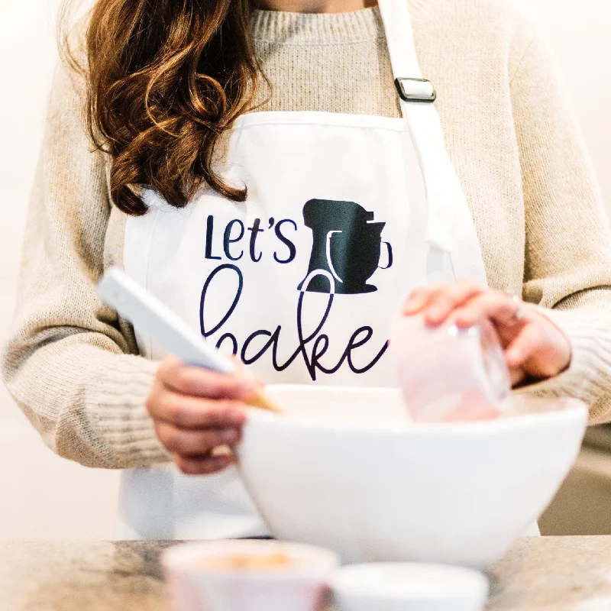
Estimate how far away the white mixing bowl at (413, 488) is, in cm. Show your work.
Opposite edges: (239, 448), (573, 464)
Real size ≈ 26.1 cm
Size in the image = √((573 - 239)² + (464 - 448)²) = 334 px
Focal length ≈ 1480 px
Depth = focal length × real size / size in the image = 1480 × 26.1 / 334 = 115.7 cm
